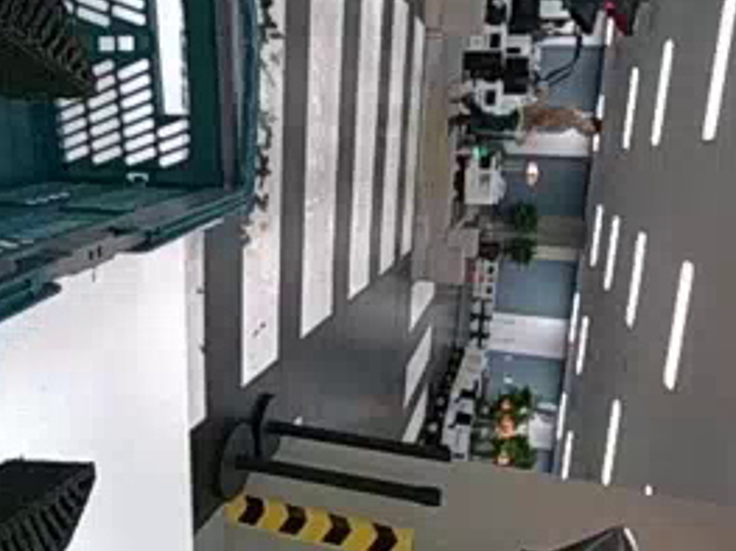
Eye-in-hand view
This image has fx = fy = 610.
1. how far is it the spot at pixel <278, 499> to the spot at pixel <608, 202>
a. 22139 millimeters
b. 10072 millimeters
b.
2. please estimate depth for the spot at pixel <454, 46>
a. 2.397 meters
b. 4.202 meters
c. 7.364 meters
c.
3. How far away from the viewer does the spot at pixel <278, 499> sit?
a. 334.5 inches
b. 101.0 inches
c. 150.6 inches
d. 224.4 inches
b.
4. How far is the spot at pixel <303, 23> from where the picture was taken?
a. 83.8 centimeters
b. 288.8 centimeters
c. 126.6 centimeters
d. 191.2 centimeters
b.
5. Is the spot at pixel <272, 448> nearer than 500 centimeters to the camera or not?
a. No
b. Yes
b.
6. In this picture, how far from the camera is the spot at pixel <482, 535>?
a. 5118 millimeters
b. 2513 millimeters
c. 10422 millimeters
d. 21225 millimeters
b.
